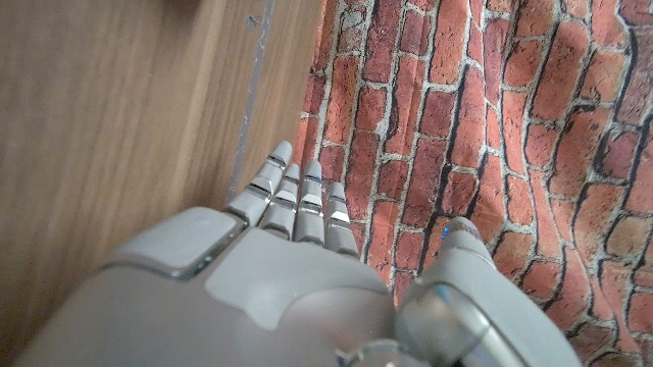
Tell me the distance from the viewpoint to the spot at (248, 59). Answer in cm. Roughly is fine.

Somewhere near 22 cm.

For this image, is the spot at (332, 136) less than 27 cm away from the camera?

No.

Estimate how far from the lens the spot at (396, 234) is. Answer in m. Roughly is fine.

I'd say 0.53 m.

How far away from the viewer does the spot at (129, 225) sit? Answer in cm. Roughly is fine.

It's about 12 cm away.

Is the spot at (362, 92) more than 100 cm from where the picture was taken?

No.

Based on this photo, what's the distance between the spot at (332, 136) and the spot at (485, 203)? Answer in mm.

roughly 348 mm

